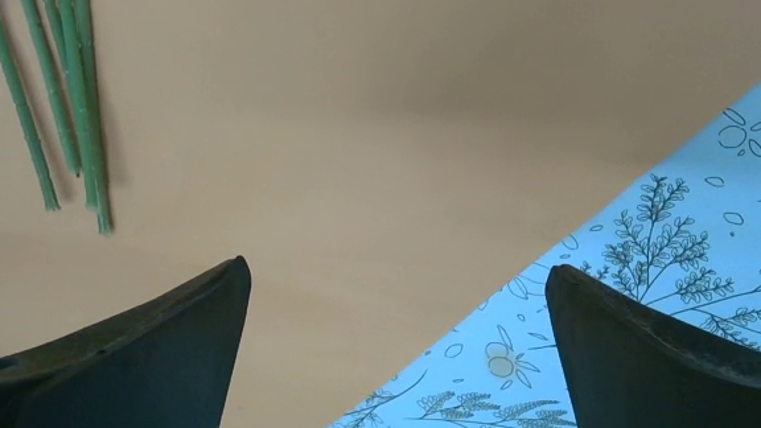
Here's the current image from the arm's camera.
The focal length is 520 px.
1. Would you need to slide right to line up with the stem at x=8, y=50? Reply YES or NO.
NO
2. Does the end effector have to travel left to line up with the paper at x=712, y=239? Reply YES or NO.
NO
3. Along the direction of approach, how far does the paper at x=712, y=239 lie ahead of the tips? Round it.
Estimated 3 cm.
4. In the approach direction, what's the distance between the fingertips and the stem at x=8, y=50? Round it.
13 cm from the fingertips.
